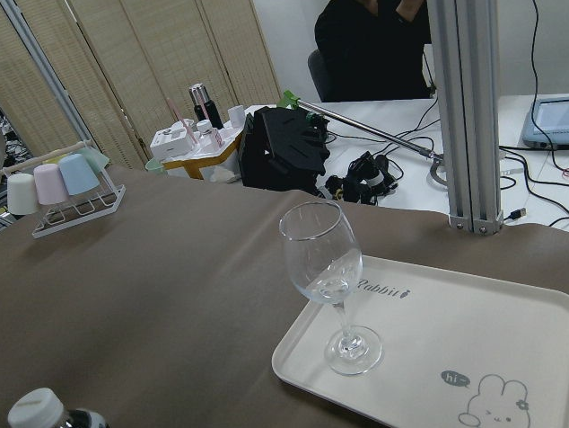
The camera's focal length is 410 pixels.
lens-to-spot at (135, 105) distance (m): 1.91
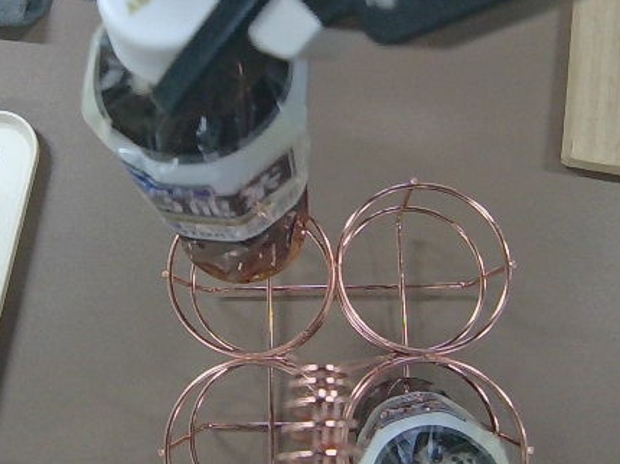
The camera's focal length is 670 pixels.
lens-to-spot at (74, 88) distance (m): 0.50
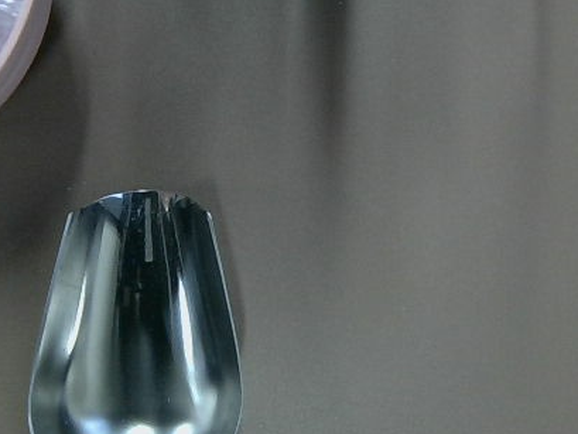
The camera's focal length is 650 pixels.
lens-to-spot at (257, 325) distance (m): 0.34
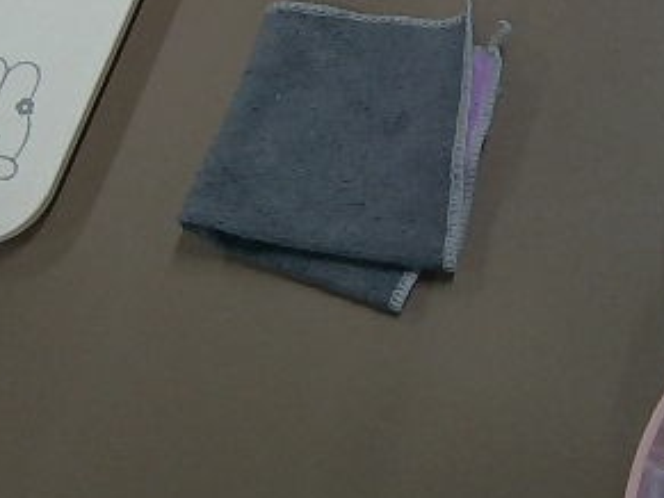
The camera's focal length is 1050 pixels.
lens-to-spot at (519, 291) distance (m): 0.45
